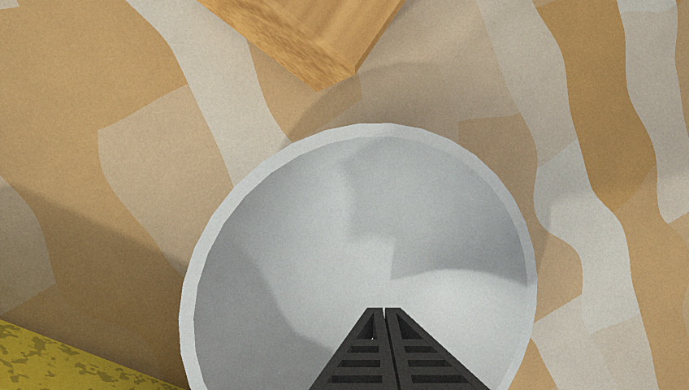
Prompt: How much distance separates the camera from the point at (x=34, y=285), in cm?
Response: 11.3

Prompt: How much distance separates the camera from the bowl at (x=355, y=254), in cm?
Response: 13.0

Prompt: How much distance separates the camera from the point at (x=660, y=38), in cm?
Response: 15.4

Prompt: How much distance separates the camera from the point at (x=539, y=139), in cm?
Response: 14.6

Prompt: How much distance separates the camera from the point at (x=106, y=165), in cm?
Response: 11.4

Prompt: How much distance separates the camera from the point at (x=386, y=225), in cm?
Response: 13.2

